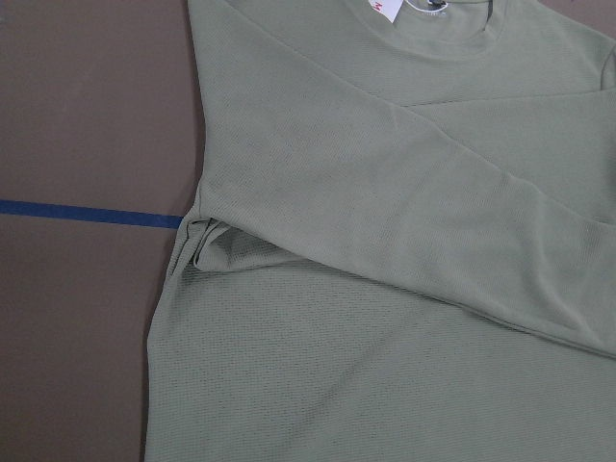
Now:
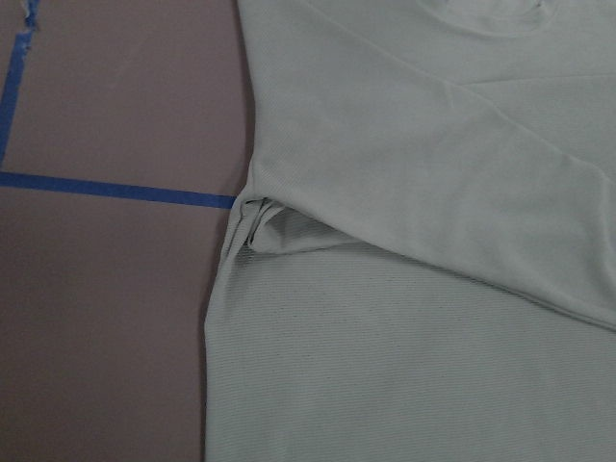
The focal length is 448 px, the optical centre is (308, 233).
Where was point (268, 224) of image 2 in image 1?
[213, 244]
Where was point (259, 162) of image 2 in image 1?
[207, 183]
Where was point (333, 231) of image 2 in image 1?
[278, 249]
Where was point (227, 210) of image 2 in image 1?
[175, 230]
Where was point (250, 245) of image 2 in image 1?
[195, 264]
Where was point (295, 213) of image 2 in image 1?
[241, 232]
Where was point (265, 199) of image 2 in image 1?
[211, 219]
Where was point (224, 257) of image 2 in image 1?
[169, 276]
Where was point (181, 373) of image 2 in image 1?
[126, 389]
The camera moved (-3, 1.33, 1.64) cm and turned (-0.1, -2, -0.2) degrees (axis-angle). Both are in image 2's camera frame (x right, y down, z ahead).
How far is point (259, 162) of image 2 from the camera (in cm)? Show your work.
In image 1: (207, 183)
Lens distortion: small
Corrected for the turn = (207, 183) rotated by (0.1, 2, 0.2) degrees = (223, 182)
Parallax in x = 223 − 259 = -36 px
Pixels from centre = 223 − 308 = -85 px
Depth = (focal length × move right − pixels from centre × move ahead) / parallax = (448 × (-3) − (-85) × 1.64) / (-36) = (-1344 − (-139.4)) / (-36) = -1204.6 / (-36) = 33.5 cm
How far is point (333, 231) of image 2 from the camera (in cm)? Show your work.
In image 1: (278, 249)
Lens distortion: small
Corrected for the turn = (278, 249) rotated by (0.1, 2, 0.2) degrees = (294, 248)
Parallax in x = 294 − 333 = -39 px
Pixels from centre = 294 − 308 = -14 px
Depth = (focal length × move right − pixels from centre × move ahead) / parallax = (448 × (-3) − (-14) × 1.64) / (-39) = (-1344 − (-22.96)) / (-39) = -1321.04 / (-39) = 33.9 cm
